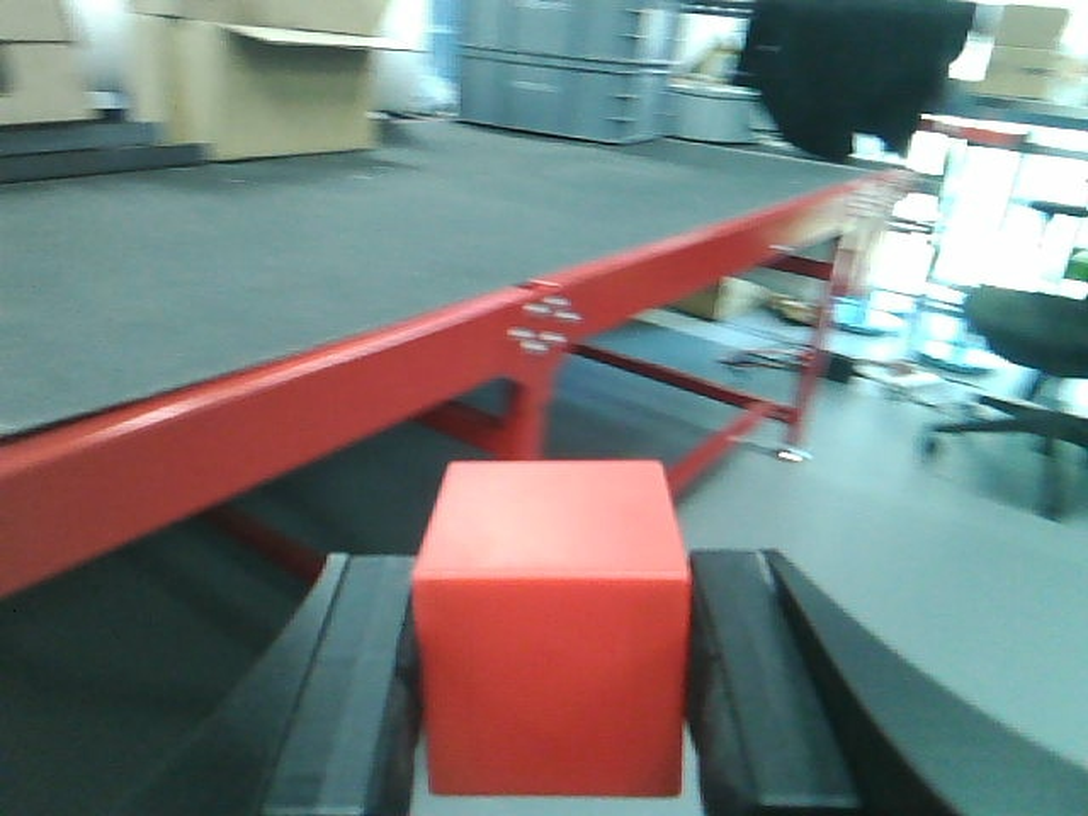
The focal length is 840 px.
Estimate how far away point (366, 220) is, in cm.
110.2
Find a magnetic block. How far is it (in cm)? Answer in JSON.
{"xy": [553, 578], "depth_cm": 9.9}
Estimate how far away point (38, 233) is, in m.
0.97
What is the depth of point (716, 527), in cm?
300.2
